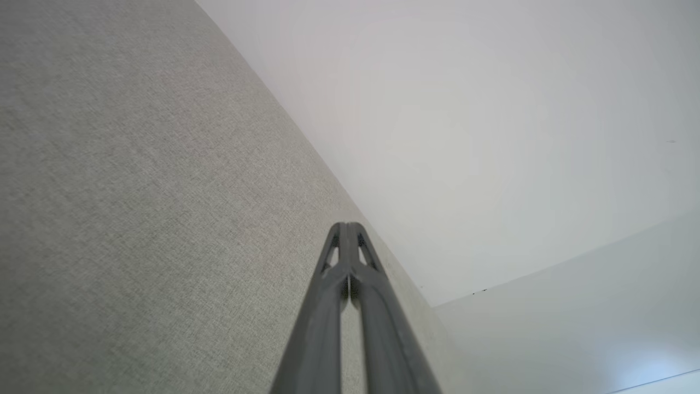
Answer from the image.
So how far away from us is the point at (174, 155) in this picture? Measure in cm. 21.5 cm
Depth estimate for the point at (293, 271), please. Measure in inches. 10.2 in
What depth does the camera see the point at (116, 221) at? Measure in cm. 16.1 cm
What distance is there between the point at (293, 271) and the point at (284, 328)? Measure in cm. 5.2 cm
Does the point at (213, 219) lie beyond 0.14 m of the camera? yes
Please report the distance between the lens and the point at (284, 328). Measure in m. 0.222 m
